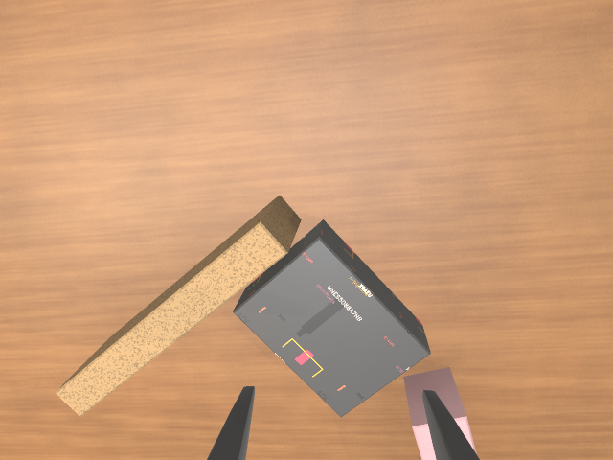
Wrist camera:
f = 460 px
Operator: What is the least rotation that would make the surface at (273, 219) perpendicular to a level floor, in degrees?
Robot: 0 deg
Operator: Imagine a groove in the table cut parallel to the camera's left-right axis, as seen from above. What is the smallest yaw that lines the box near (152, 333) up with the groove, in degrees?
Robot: 41 deg
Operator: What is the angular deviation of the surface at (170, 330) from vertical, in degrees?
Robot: 90 deg
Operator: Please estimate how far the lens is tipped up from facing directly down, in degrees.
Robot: 18 deg
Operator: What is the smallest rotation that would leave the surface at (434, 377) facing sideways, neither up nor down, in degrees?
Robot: 0 deg
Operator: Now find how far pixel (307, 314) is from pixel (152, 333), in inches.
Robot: 2.6 inches
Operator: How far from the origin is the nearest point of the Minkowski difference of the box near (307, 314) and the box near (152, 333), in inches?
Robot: 0.3 inches
